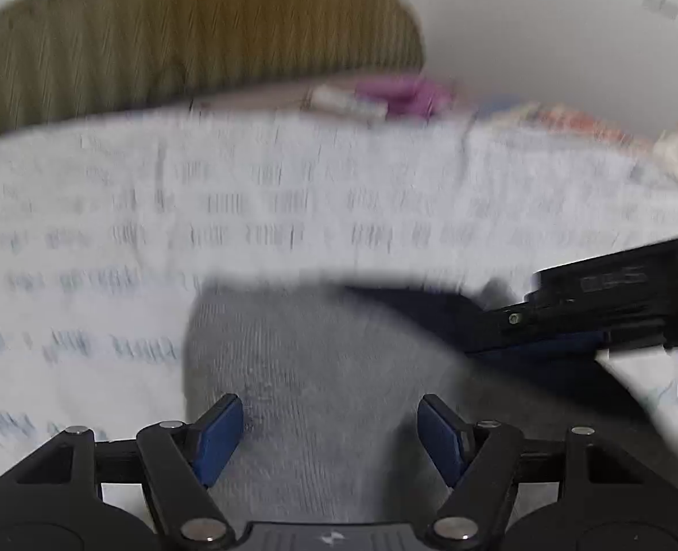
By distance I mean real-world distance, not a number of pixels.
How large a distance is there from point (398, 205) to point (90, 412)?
29.8cm

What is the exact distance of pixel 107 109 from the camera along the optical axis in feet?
2.62

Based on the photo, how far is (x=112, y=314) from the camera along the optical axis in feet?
0.74

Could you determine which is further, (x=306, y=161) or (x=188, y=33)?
(x=188, y=33)

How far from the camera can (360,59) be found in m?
1.50

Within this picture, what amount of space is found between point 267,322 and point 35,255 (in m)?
0.21

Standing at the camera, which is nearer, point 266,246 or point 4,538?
point 4,538

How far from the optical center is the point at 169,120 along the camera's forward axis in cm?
55.0

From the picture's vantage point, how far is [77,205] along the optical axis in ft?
1.12

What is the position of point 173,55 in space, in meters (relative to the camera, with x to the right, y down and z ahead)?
(-0.390, -0.532, 0.881)

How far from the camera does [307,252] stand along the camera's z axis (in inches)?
11.84

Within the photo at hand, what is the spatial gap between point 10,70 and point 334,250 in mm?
777

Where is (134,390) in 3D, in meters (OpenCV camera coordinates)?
(-0.097, 0.054, 0.183)

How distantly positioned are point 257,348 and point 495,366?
0.11 metres

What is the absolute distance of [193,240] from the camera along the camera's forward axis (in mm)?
304

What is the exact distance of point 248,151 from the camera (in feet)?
1.54

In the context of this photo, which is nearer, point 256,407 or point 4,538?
point 4,538

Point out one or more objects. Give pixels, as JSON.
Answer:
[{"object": "grey sock", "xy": [313, 361]}]
